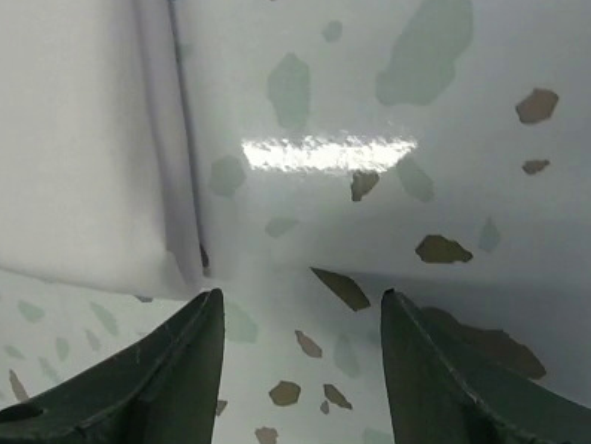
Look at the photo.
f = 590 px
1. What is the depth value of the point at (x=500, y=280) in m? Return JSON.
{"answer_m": 0.134}
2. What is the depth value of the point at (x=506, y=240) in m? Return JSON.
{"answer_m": 0.130}
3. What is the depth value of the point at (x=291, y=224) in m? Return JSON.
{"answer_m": 0.160}
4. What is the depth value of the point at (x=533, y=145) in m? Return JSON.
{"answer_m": 0.120}
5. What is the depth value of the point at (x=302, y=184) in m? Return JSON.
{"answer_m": 0.153}
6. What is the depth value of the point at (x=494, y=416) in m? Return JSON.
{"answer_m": 0.070}
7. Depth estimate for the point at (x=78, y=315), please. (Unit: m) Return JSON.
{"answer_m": 0.230}
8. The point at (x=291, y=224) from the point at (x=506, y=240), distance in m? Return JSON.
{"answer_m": 0.057}
